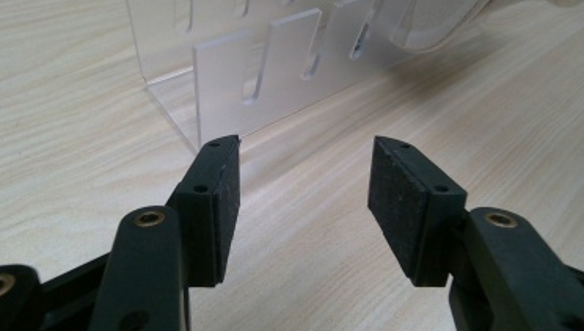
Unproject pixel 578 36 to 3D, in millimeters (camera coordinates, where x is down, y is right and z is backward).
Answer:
(-127, 283, -341)

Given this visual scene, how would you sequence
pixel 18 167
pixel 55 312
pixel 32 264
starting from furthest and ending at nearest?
pixel 18 167
pixel 32 264
pixel 55 312

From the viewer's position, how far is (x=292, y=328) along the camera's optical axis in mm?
138

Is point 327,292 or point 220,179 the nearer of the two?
point 220,179

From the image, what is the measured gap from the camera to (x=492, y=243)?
6.5 cm

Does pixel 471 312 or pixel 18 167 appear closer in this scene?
pixel 471 312

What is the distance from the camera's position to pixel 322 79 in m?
0.200

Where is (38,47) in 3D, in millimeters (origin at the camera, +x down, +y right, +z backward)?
(-74, -159, -208)

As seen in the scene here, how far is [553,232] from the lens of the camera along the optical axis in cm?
19.0

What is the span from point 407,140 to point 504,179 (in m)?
0.062

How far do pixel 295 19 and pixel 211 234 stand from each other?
107mm

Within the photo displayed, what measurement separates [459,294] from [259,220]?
0.339ft

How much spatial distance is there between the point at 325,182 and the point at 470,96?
5.68 inches

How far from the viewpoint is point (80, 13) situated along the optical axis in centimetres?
23.5

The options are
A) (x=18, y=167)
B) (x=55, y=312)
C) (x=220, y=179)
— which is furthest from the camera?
(x=18, y=167)

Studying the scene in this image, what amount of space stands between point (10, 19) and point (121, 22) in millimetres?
68

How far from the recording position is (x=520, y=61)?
294 millimetres

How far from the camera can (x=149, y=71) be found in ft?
0.649

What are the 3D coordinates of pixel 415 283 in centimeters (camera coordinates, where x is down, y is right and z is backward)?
(2.9, 3.1, -8.6)

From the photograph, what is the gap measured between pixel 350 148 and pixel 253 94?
6.7 cm

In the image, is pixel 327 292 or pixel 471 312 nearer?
pixel 471 312

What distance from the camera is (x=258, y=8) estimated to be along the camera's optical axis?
21.5 cm

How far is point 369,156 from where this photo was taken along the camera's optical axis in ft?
0.661
